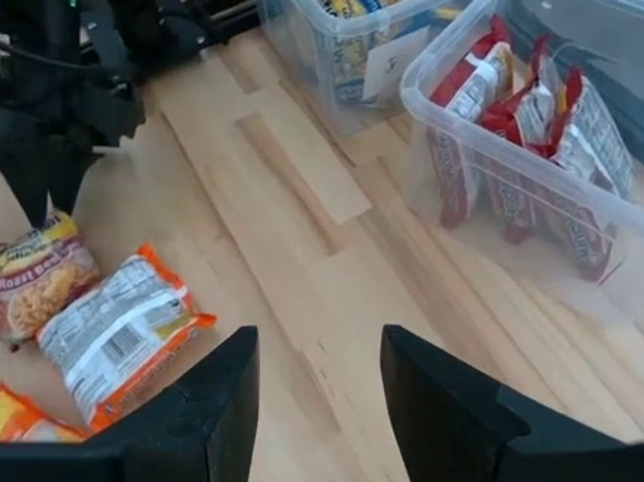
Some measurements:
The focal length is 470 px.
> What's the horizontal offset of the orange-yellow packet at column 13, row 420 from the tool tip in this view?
21.7 centimeters to the left
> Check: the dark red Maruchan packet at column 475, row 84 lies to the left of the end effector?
No
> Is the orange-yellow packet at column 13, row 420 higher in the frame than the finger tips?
No
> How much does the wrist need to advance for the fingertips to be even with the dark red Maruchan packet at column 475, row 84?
29.6 centimeters
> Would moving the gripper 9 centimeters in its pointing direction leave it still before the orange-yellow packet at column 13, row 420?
Yes
